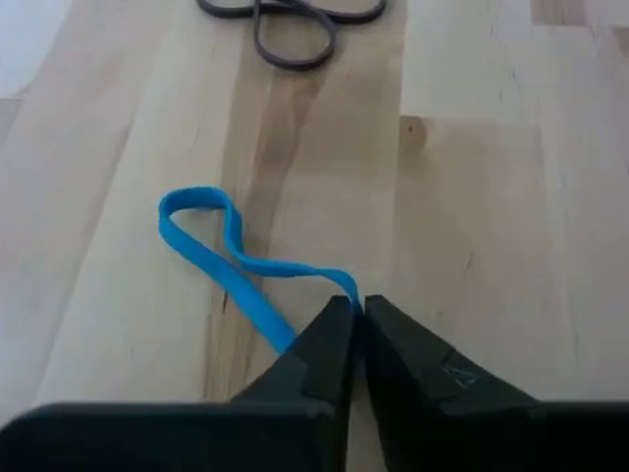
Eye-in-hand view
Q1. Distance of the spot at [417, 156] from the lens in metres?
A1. Maybe 0.13 meters.

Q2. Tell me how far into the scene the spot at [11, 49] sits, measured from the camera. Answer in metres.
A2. Somewhere near 0.16 meters.

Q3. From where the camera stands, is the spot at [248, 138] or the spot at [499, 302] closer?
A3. That would be the spot at [499, 302].

